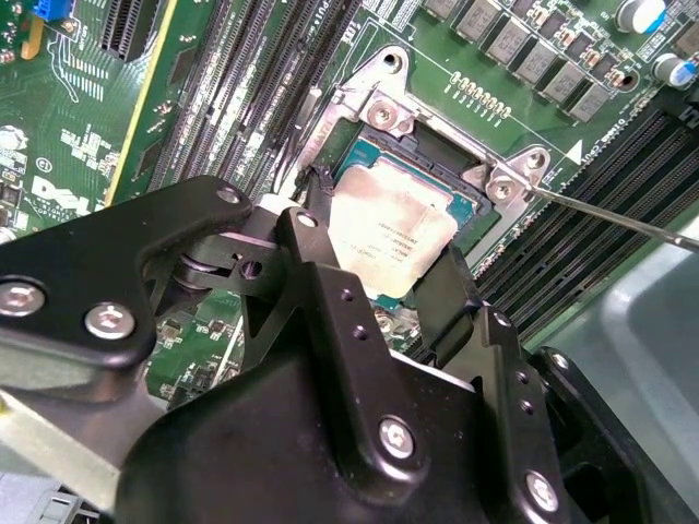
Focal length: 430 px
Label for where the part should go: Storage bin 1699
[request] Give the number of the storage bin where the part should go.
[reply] The part should go in storage bin 1699.
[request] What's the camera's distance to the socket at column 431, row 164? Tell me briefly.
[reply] Close to 14.0 cm.
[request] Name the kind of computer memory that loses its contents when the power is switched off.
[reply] Volatile memory, such as RAM
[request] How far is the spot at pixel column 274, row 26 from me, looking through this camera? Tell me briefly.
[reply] Close to 11.9 cm.
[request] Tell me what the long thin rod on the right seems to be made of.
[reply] The thin rod seems to be made of metal.
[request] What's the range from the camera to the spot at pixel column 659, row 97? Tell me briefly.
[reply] Approximately 12.8 cm.
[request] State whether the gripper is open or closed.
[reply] The gripper is partly open, with its fingers spread apart around the chip.
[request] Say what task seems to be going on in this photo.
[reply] A robot gripper seems to be fitting a processor into a motherboard or taking it out.
